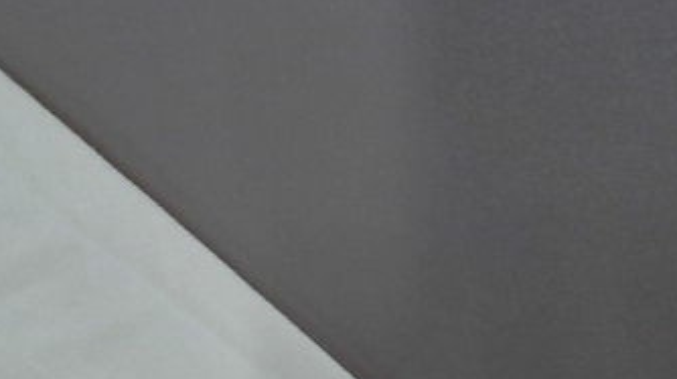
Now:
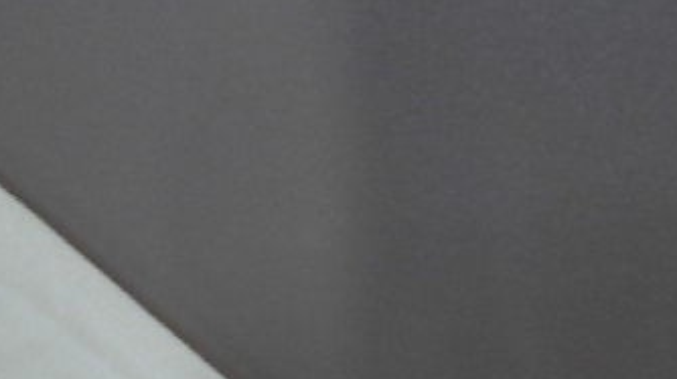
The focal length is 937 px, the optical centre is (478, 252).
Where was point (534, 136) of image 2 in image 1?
[605, 128]
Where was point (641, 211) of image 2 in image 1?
out of view
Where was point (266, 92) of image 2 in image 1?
[359, 86]
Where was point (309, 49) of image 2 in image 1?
[399, 48]
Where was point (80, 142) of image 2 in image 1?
[190, 132]
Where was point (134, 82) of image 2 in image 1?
[240, 77]
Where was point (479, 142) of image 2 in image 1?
[554, 133]
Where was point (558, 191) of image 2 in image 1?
[627, 179]
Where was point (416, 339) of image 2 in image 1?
[494, 313]
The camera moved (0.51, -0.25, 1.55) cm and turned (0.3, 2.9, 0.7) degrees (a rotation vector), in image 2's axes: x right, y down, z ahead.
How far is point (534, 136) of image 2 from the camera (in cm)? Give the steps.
In image 1: (605, 128)
Lens distortion: small
Corrected for the turn = (605, 128) rotated by (-0.3, -2.9, -0.7) degrees = (555, 132)
Parallax in x = 555 − 534 = 21 px
Pixels from centre = 555 − 478 = 77 px
Depth = (focal length × move right − pixels from centre × move ahead) ÷ parallax = (937 × 0.51 − 77 × 1.55) ÷ 21 = (477.87 − 119.35) ÷ 21 = 358.52 ÷ 21 = 17.1 cm
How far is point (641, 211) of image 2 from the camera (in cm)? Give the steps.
In image 1: out of view, so can't triangulate
Estimated depth ≈ 16.1 cm
